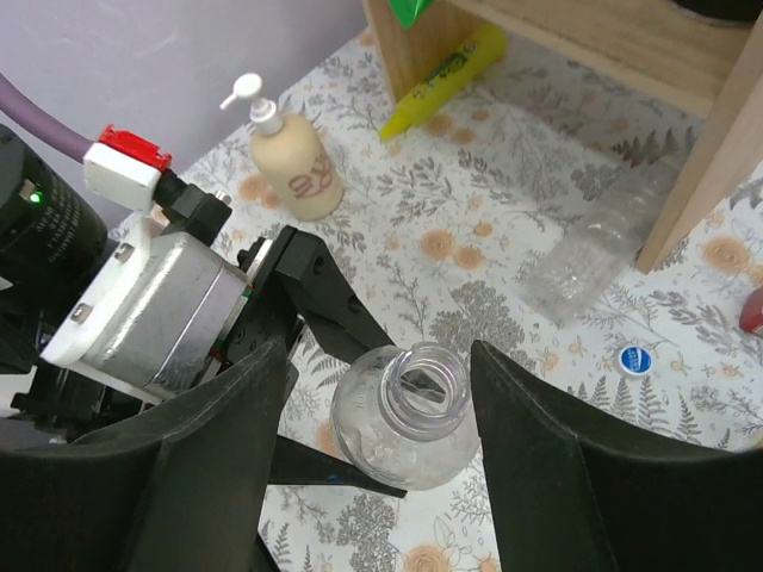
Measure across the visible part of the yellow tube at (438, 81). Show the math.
Physical span ~ 3.8 cm
Edge pixels: (432, 73), (451, 96)
Apparent span = sqrt((451 - 432)**2 + (96 - 73)**2) = 30 px
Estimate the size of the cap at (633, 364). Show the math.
Physical span ~ 2.9 cm
Edge pixels: (633, 346), (633, 378)
Apparent span = 378 - 346 = 32 px
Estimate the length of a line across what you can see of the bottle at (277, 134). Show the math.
Physical span ~ 18.7 cm
Edge pixels: (239, 77), (329, 213)
Apparent span = sqrt((329 - 239)**2 + (213 - 77)**2) = 163 px
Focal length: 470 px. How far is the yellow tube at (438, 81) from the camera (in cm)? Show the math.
Depth = focal length * physical span / apparent span = 470 * 3.8 / 30 = 59.5 cm
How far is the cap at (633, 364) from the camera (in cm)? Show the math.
Depth = focal length * physical span / apparent span = 470 * 2.9 / 32 = 42.6 cm
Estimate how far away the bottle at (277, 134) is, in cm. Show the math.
Depth = focal length * physical span / apparent span = 470 * 18.7 / 163 = 53.9 cm
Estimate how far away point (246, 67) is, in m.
0.69
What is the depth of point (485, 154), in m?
0.58
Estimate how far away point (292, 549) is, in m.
0.44
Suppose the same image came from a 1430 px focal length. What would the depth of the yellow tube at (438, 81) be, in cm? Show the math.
Depth = focal length * physical span / apparent span = 1430 * 3.8 / 30 = 181.1 cm
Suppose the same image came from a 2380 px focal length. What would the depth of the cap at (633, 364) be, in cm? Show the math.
Depth = focal length * physical span / apparent span = 2380 * 2.9 / 32 = 215.7 cm
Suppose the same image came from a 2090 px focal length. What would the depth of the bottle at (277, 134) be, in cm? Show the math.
Depth = focal length * physical span / apparent span = 2090 * 18.7 / 163 = 239.8 cm
